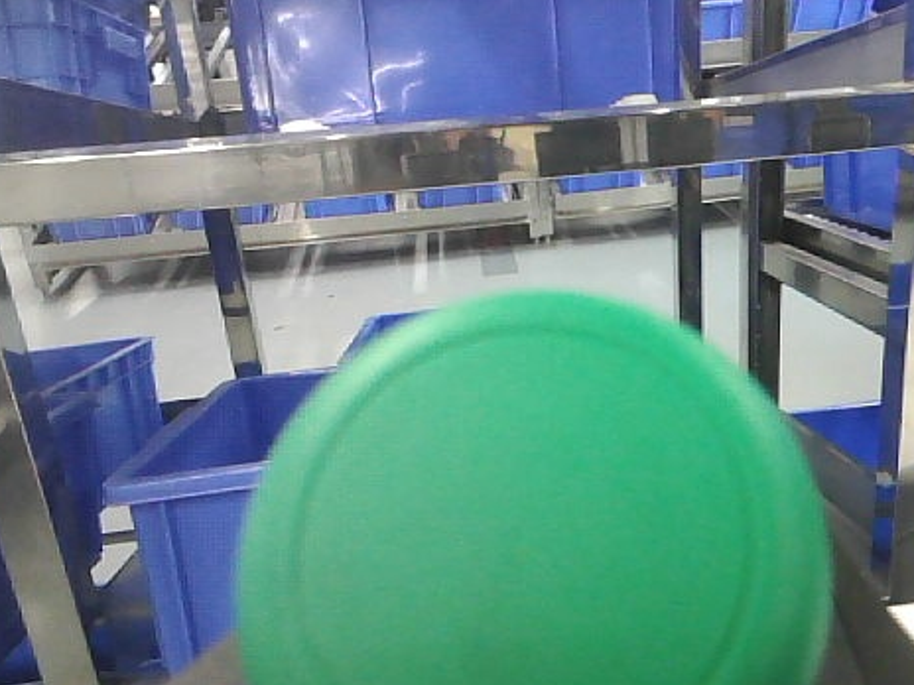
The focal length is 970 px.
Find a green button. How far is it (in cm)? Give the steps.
Pixel: (536, 573)
Opposite edges: (239, 568), (830, 568)
Size in the image = 830 − 239 = 591 px
Real size ≈ 4.4 cm
Depth = focal length × real size / size in the image = 970 × 4.4 / 591 = 7.2 cm
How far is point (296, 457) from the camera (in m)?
0.073
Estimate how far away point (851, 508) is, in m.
0.917
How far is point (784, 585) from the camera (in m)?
0.070
